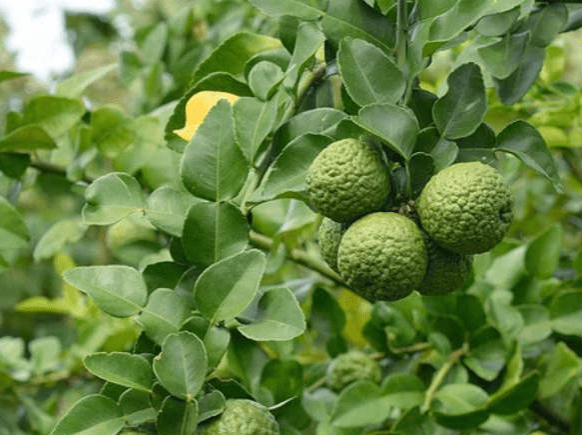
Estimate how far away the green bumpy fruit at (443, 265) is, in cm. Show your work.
Edge pixels: (438, 245), (425, 295)
Physical size ≈ 3.0 cm
Apparent size = sqrt((438 - 425)^2 + (295 - 245)^2) = 52 px
Focal length ≈ 4360 px
Depth = focal length * physical size / apparent size = 4360 * 3.0 / 52 = 251.5 cm
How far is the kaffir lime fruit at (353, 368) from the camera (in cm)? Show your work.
Edge pixels: (325, 378), (380, 365)
Physical size ≈ 3.7 cm
Apparent size = sqrt((380 - 325)^2 + (378 - 365)^2) = 57 px
Depth = focal length * physical size / apparent size = 4360 * 3.7 / 57 = 283.0 cm
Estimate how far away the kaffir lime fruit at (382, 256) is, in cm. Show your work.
Edge pixels: (337, 257), (428, 257)
Physical size ≈ 5.0 cm
Apparent size = 428 - 337 = 91 px
Depth = focal length * physical size / apparent size = 4360 * 5.0 / 91 = 239.6 cm
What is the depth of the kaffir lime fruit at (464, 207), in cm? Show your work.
Edge pixels: (415, 206), (512, 206)
Physical size ≈ 5.4 cm
Apparent size = 512 - 415 = 97 px
Depth = focal length * physical size / apparent size = 4360 * 5.4 / 97 = 242.7 cm
